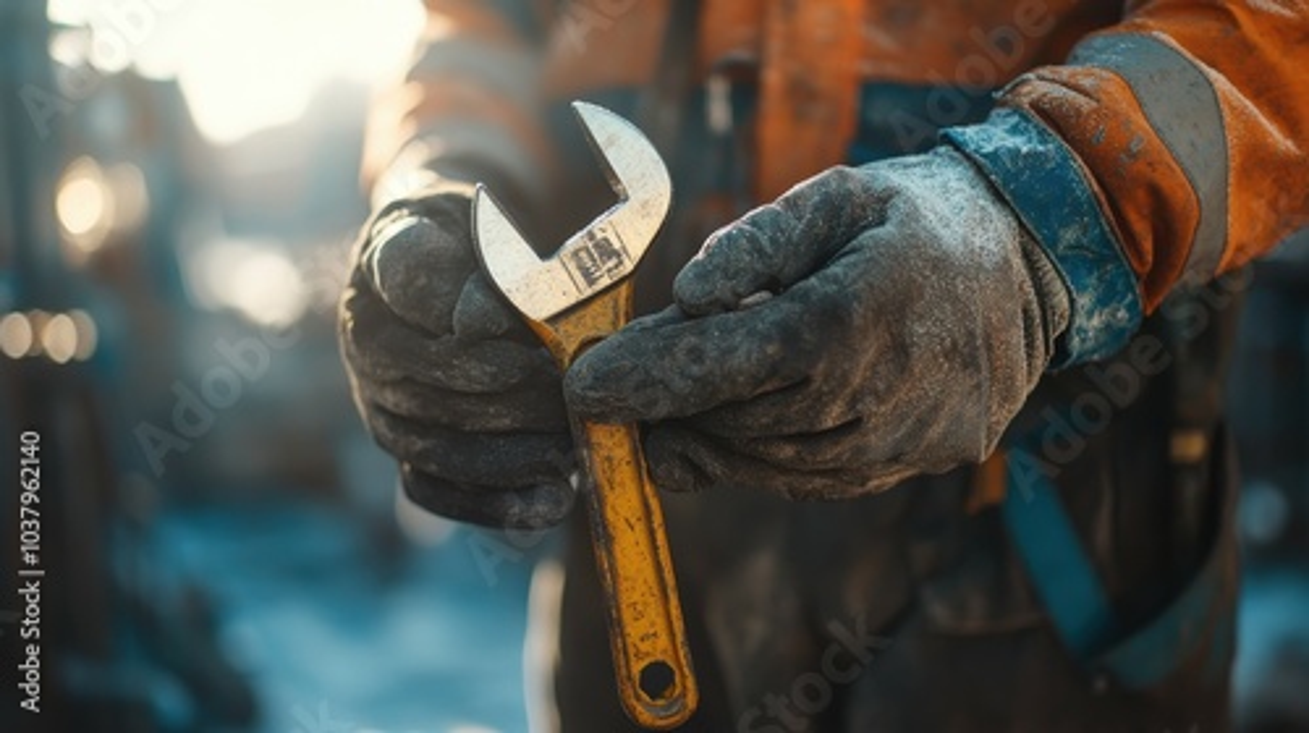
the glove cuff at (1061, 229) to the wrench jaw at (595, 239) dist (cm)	17
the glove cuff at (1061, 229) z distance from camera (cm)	81
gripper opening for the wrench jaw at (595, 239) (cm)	6
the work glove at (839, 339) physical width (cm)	11
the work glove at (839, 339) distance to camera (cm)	76
